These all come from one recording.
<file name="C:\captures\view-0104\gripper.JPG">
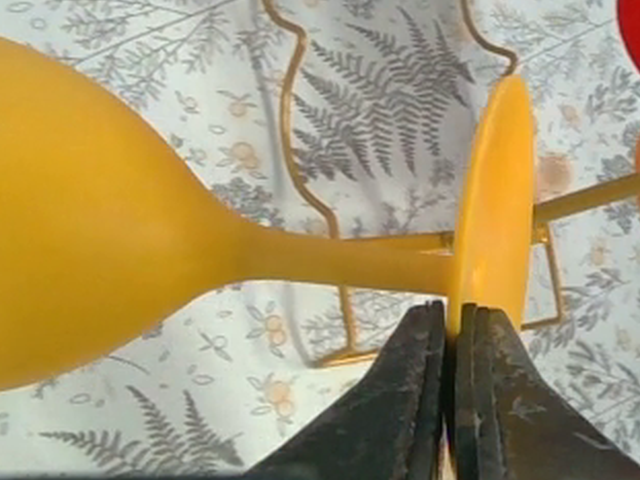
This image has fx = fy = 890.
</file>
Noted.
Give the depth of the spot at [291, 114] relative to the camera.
roughly 52.0 cm
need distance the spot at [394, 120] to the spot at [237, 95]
roughly 10.2 cm
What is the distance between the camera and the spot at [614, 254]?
roughly 62.0 cm
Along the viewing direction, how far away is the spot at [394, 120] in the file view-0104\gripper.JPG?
roughly 55.3 cm
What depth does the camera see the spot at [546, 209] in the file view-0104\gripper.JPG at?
roughly 42.2 cm
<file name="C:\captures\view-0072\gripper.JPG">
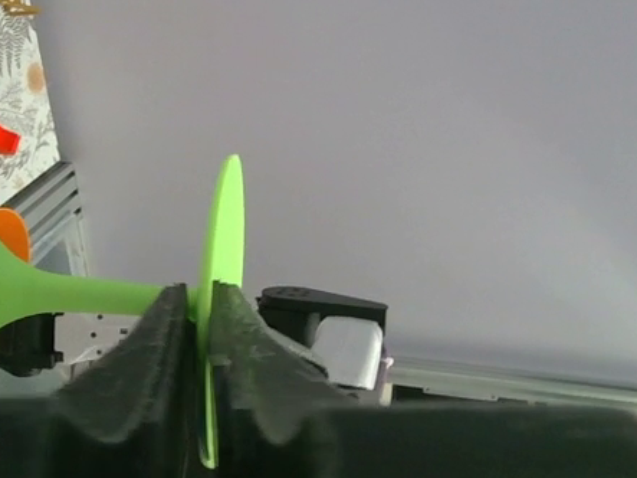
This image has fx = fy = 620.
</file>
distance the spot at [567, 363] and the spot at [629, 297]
roughly 12.6 cm
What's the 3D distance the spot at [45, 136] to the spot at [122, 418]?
roughly 81.7 cm
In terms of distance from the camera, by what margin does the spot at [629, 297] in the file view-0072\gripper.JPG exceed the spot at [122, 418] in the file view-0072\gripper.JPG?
roughly 80.6 cm
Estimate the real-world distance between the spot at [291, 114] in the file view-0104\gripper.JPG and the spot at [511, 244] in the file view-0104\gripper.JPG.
roughly 35.9 cm
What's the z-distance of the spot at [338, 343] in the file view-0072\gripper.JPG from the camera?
roughly 50.5 cm
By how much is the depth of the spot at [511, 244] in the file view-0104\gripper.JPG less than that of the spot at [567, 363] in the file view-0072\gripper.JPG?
75.8 cm
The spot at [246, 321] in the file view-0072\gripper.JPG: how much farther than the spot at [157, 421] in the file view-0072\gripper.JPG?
roughly 4.5 cm
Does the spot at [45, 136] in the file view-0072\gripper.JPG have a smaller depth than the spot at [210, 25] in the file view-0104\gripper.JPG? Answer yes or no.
no
